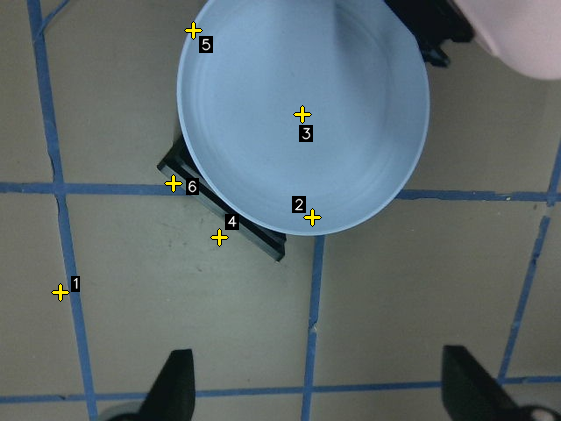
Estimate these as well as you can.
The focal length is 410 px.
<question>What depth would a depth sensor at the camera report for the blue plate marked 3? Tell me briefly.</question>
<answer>About 13.1 inches.</answer>
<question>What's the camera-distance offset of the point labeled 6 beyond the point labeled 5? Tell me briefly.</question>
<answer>Close to 3.0 inches.</answer>
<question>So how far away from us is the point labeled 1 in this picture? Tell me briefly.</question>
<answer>Estimated at 14.7 inches.</answer>
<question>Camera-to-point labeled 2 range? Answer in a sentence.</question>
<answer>I'd estimate 13.3 inches.</answer>
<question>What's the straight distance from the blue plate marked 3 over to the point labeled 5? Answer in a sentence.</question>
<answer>The distance is about 4.1 inches.</answer>
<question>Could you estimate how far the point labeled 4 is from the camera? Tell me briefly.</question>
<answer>Depth: 14.6 inches.</answer>
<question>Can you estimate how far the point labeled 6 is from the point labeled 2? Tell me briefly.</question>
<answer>4.8 inches or so.</answer>
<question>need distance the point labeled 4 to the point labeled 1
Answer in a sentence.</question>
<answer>It comes to 6.1 inches.</answer>
